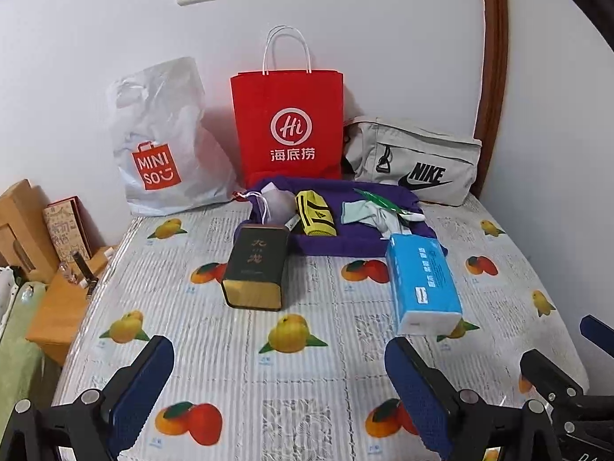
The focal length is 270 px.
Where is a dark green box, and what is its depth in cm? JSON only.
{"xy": [257, 261], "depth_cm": 36.8}
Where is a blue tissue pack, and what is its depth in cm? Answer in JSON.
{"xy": [422, 283], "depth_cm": 33.2}
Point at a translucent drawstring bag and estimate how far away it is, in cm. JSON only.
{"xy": [277, 205], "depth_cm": 48.2}
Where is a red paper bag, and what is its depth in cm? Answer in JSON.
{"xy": [291, 125], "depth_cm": 51.6}
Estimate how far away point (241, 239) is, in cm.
40.4
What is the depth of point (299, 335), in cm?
35.5
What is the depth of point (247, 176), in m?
0.60
